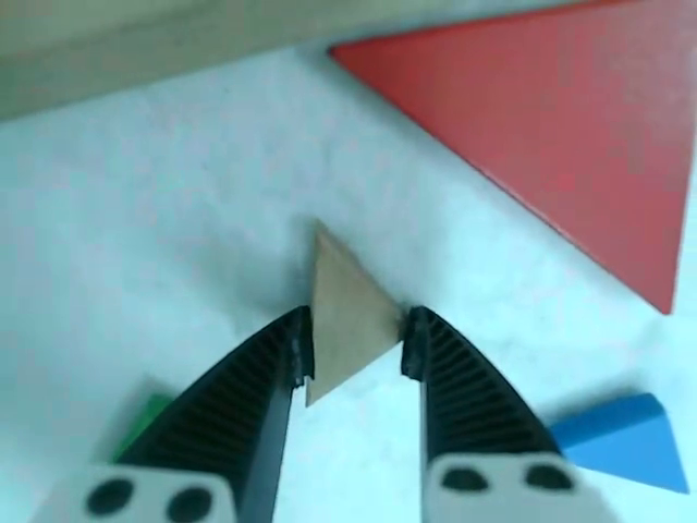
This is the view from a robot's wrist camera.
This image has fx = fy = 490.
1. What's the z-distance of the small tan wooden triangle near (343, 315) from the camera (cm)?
~11.7cm
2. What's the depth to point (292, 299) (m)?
~0.121m
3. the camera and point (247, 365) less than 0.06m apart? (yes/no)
no
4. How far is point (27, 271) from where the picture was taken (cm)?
~12.0cm
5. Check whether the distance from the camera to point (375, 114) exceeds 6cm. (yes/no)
yes
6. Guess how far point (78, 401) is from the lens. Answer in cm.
~13.5cm
